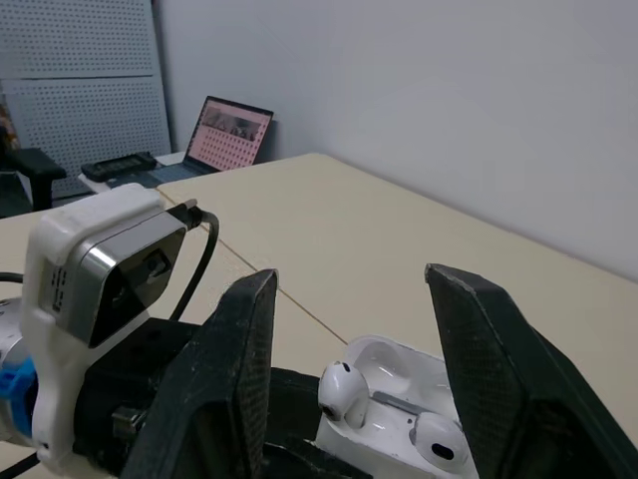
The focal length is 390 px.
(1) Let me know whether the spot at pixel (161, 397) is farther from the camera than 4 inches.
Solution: no
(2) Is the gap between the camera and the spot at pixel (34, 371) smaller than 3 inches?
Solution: no
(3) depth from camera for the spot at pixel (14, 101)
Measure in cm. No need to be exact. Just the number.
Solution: 96
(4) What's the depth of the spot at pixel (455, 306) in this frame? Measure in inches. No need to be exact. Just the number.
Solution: 3
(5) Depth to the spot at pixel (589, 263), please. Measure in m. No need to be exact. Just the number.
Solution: 0.58
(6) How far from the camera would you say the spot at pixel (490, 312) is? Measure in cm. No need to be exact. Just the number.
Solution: 7
